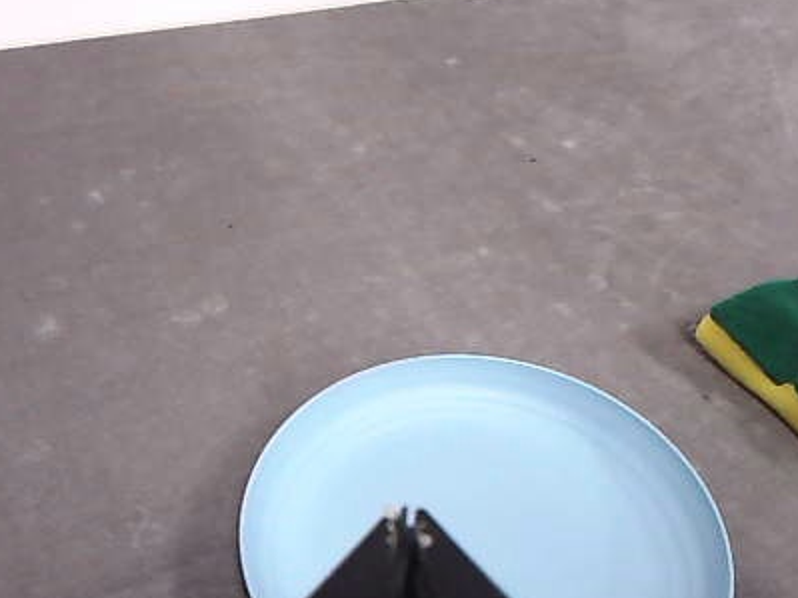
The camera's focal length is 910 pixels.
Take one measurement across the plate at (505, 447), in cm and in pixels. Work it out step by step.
Actual size ≈ 20.5 cm
Opposite edges: (256, 465), (731, 568)
Size in the image = √((731 - 256)² + (568 - 465)²) = 486 px
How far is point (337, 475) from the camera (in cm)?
41.5
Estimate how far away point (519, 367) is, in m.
0.451
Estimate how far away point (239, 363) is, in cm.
47.3
